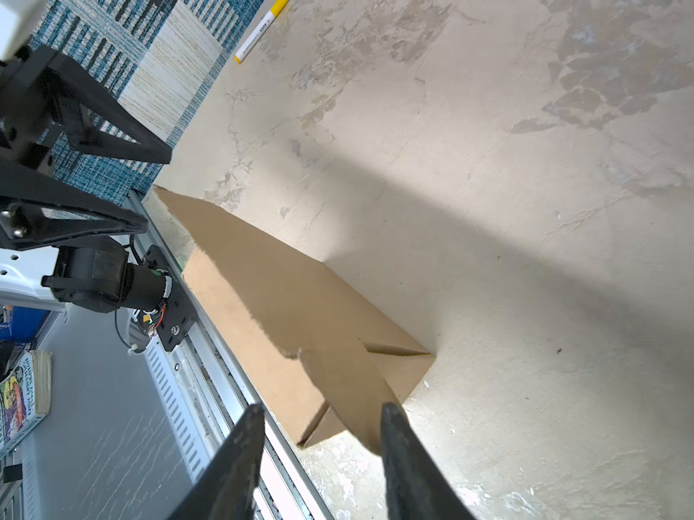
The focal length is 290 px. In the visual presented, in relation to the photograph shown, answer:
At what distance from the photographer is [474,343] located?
0.255 m

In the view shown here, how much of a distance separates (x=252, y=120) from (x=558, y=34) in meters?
0.406

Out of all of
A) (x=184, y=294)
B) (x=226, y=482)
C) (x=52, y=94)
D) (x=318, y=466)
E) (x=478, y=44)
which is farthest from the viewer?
(x=184, y=294)

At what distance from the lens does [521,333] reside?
243 millimetres

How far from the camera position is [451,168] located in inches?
11.96

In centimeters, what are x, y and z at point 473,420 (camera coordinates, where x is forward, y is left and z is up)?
(24.2, -9.8, -11.8)

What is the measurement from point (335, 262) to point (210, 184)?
29.8 centimetres

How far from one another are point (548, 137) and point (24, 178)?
0.375 m

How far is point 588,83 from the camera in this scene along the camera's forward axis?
10.62 inches

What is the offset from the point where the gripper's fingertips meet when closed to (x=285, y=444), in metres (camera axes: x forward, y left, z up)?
(0.214, 0.057, -0.134)

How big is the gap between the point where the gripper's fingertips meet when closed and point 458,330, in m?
0.198

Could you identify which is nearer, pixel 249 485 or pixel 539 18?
pixel 249 485

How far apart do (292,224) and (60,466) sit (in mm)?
574

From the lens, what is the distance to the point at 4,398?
56.5 cm

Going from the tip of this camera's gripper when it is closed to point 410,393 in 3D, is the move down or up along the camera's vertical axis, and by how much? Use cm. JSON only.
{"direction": "down", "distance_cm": 5.9}

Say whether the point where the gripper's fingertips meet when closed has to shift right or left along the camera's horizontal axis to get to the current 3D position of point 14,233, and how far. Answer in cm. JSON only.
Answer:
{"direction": "left", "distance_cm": 18.9}

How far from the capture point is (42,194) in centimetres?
14.4

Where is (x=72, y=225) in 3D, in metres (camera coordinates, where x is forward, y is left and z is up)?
(0.178, 0.182, 0.021)

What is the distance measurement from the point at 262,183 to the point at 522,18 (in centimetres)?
34.9

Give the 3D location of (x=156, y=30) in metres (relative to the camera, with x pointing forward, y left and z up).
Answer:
(0.528, 0.368, 0.414)

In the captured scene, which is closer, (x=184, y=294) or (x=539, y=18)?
(x=539, y=18)

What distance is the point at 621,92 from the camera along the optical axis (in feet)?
0.843

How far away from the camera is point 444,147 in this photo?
0.313 m

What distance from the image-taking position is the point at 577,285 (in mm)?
236

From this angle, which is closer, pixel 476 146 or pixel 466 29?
pixel 476 146

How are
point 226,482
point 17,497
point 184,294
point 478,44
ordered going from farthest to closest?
1. point 17,497
2. point 184,294
3. point 478,44
4. point 226,482

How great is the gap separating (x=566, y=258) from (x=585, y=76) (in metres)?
0.155
